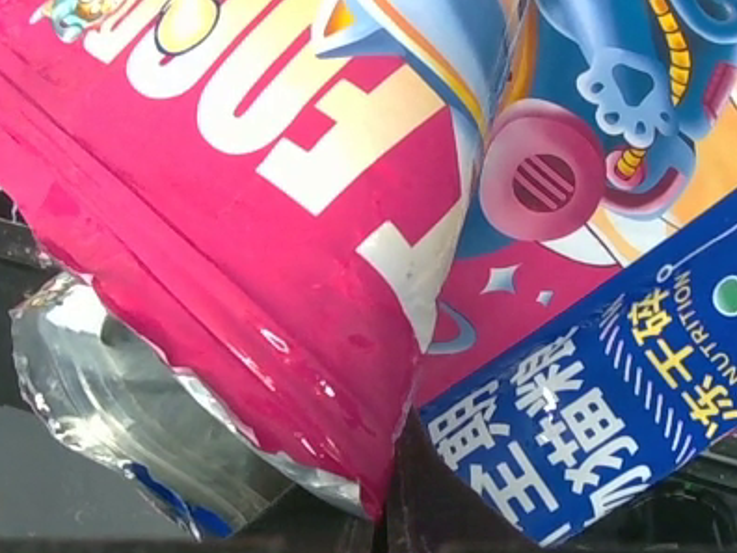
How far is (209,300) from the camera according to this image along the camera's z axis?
3.46 inches

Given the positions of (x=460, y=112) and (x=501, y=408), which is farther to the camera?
(x=501, y=408)

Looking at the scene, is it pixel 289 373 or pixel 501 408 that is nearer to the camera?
pixel 289 373

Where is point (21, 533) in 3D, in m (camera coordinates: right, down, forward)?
(-0.304, 0.225, 0.631)

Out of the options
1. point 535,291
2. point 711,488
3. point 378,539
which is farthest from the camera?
point 711,488

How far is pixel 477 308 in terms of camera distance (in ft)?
0.47

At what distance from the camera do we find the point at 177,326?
0.09 m

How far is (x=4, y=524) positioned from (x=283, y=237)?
66.3 centimetres

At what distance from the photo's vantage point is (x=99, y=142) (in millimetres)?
97

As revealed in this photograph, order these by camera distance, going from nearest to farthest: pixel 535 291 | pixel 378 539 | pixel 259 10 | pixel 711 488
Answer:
pixel 378 539
pixel 259 10
pixel 535 291
pixel 711 488

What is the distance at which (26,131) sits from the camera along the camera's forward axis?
0.10 metres

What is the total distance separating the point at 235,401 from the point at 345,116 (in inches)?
1.54

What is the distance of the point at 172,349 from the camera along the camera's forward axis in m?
0.09

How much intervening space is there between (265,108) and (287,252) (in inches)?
0.78

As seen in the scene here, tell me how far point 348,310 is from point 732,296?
0.302 ft

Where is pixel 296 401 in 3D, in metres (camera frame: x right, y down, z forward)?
(-0.008, 0.015, 0.086)

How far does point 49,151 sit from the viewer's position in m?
0.10

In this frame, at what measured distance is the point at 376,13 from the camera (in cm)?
10.1

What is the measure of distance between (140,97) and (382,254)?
0.126 feet

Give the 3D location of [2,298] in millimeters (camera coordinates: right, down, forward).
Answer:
(-272, 17, 548)

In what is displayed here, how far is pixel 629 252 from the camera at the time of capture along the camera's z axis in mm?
146

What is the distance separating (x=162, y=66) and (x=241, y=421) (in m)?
0.05

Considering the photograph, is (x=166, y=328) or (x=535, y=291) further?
(x=535, y=291)
